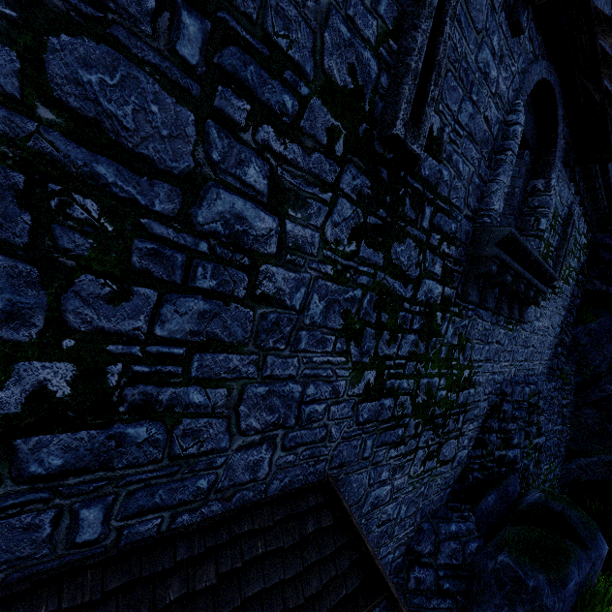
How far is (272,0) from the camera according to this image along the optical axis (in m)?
2.45

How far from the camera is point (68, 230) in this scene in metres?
1.91

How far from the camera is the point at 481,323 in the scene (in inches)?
265

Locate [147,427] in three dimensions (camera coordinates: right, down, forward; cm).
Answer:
(-126, 97, 246)

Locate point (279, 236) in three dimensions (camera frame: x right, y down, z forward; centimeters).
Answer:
(-25, -65, 292)

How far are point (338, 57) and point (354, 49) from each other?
264 millimetres

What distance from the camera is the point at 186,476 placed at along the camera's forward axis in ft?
9.09

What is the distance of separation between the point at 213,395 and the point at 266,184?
76.4 inches

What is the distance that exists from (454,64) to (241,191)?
383cm

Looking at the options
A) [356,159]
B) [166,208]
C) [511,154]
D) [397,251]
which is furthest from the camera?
[511,154]

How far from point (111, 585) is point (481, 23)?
7690 millimetres

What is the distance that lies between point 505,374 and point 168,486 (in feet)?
29.6

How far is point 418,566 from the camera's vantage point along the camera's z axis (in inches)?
252

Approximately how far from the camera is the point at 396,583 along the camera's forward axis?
629 centimetres

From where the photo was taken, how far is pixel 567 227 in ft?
31.6

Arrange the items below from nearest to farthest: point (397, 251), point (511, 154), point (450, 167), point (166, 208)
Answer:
point (166, 208) → point (397, 251) → point (450, 167) → point (511, 154)

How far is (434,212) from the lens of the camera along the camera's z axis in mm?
4612

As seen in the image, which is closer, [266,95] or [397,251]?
[266,95]

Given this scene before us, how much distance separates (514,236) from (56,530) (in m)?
6.74

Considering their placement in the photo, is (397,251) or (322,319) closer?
(322,319)

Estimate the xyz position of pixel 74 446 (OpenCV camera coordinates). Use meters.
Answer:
(-1.61, 0.98, 2.15)

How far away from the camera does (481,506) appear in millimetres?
7504
